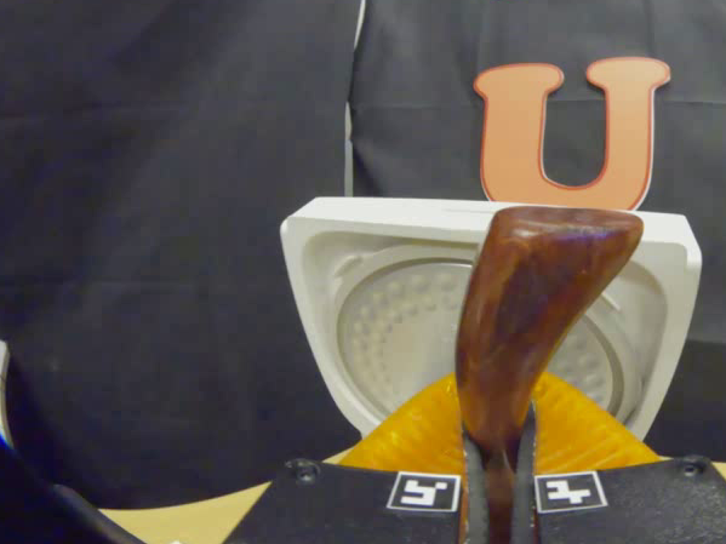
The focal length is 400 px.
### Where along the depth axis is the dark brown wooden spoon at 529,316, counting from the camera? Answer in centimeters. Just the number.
7.0

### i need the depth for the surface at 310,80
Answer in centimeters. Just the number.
60.4

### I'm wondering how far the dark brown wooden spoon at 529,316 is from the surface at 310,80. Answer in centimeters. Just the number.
66.7

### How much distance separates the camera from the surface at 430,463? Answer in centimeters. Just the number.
8.6

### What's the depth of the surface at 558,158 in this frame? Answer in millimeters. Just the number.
469

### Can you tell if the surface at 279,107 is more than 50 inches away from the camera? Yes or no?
no

